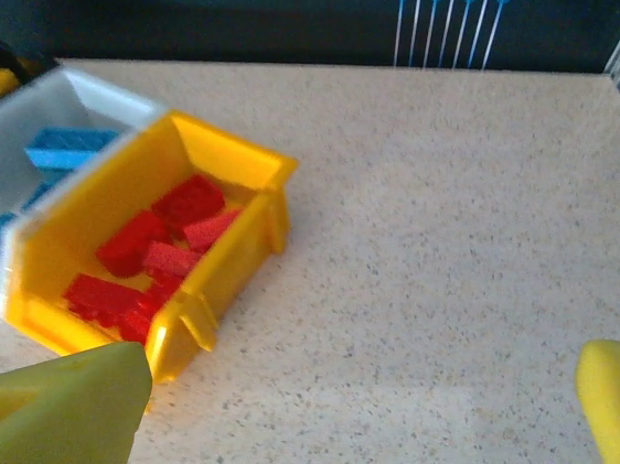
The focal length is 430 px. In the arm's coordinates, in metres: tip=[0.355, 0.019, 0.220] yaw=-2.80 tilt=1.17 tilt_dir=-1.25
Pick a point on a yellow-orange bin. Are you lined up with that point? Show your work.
Yellow-orange bin: pixel (57, 244)
Going straight down, the gripper lands: below the picture
Gap right in the picture ≈ -0.188 m
Gap up in the picture ≈ 0.125 m
Picture right, in the arm's axes = (cos(yaw), sin(yaw)) = (cos(-2.80), sin(-2.80)) = (-0.942, -0.335)
Picture up, in the arm's axes = (-sin(yaw), cos(yaw)) = (0.335, -0.942)
Move = gap right * picture right + gap up * picture up = -0.188 * (-0.942, -0.335) + 0.125 * (0.335, -0.942) = (0.219, -0.055) m
Target = tip + move = (0.355, 0.019) + (0.219, -0.055) = (0.574, -0.036) m
Distance to move = sqrt(0.219^2 + (-0.055)^2) = 0.226 m
Lined up (within 0.02 m)? 0.226 >= 0.02, so no
